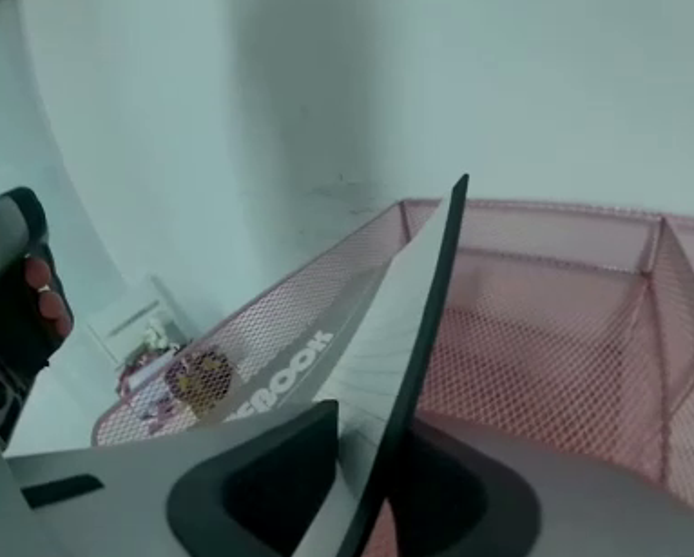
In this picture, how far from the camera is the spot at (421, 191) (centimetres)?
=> 24.9 centimetres
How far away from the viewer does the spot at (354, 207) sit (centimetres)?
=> 31.0 centimetres
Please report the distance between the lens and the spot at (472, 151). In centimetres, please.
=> 20.3 centimetres
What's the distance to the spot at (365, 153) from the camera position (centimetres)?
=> 25.9 centimetres
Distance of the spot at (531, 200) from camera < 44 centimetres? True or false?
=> True
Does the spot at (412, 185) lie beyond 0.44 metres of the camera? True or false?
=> False
